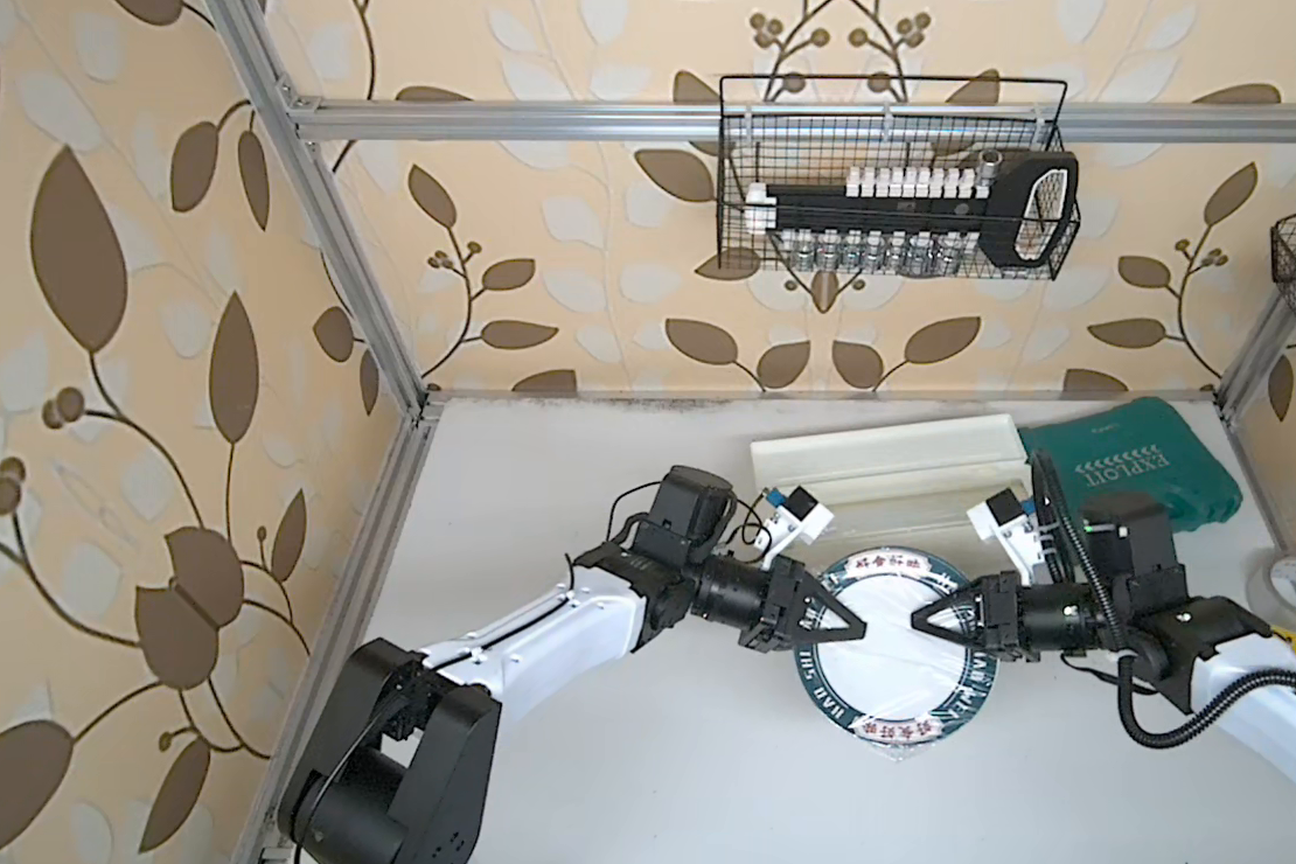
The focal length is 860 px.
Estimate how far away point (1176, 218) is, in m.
1.047
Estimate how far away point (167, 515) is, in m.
0.786
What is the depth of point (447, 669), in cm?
49.5
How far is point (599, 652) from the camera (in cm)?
61.3
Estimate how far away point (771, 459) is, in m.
1.051
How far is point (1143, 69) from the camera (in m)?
0.905
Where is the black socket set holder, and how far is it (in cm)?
(1019, 209), 85.6 cm
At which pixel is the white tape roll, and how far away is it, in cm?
(1291, 589), 102.4 cm
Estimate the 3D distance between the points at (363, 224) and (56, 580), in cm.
56.4
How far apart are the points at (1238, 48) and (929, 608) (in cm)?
66.9
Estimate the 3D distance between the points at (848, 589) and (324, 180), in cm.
77.3
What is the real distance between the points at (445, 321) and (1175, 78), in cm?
93.5
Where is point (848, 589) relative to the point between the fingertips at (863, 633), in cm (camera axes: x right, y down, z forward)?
-1.3, -3.9, 1.1
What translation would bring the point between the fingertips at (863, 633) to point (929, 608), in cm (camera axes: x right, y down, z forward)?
5.8, -2.4, -1.2
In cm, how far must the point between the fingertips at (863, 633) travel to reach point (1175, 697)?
26.3
